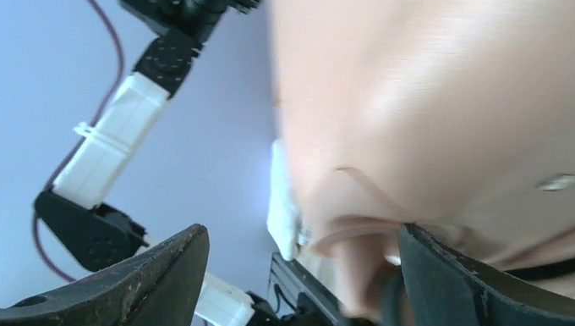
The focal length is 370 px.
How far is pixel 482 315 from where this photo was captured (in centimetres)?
7.3

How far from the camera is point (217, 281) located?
58.4 centimetres

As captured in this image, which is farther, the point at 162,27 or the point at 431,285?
the point at 162,27

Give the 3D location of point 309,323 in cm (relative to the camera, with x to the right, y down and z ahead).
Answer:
(3.8, 27.1, 60.3)

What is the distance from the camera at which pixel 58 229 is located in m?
0.448

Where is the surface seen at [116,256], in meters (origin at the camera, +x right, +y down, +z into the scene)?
(-0.216, 0.119, 0.471)

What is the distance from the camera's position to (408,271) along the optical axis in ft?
0.420

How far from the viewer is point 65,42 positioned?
0.751 metres

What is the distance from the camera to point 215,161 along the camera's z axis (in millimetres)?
859

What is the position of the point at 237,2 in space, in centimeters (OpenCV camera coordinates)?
(-5.8, -18.8, 44.2)

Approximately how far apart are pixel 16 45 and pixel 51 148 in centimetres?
19.8

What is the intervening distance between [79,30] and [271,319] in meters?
0.664

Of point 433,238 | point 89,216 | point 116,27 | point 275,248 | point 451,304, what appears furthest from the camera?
point 275,248

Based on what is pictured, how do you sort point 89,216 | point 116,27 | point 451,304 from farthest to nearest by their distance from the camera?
point 116,27
point 89,216
point 451,304

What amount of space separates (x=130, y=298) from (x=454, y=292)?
77 mm

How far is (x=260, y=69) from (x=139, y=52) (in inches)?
10.12

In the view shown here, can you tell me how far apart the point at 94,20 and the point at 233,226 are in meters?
0.519

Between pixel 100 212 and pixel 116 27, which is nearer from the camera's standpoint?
pixel 100 212

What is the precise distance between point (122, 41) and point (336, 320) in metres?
0.682

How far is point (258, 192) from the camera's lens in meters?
0.894

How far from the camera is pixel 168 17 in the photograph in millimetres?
467

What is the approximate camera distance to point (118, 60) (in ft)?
2.566

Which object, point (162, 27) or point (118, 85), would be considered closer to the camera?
point (162, 27)
